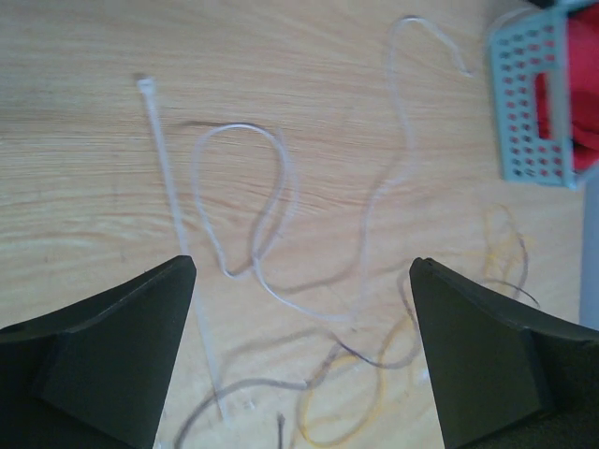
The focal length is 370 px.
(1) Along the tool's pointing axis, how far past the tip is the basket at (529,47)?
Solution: 33.0 centimetres
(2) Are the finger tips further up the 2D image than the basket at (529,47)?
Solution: no
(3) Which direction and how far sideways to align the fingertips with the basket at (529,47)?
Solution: right by 26.5 centimetres
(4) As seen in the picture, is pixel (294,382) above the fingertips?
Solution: no
